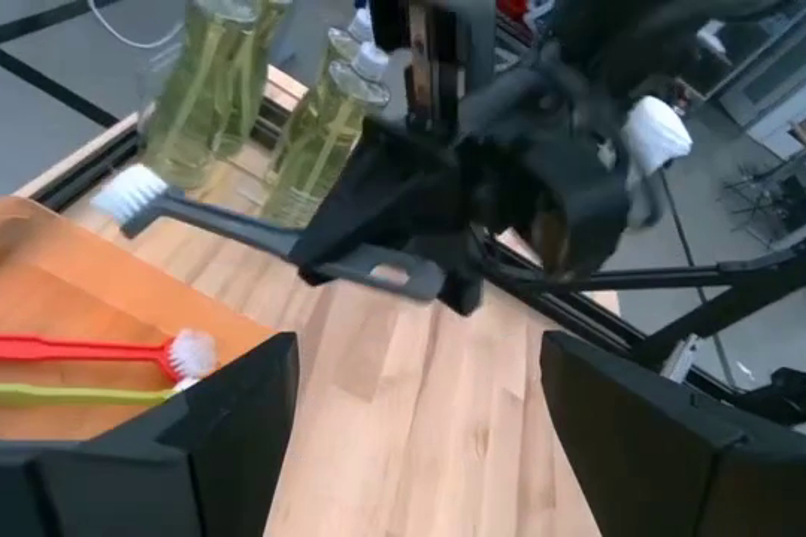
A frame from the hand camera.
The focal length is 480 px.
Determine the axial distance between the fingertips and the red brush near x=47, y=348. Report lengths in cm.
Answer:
21.6
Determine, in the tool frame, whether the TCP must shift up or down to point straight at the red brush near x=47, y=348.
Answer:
down
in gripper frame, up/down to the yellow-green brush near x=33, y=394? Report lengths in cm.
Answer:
down 13.7
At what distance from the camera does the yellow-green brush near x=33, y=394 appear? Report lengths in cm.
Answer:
33.1
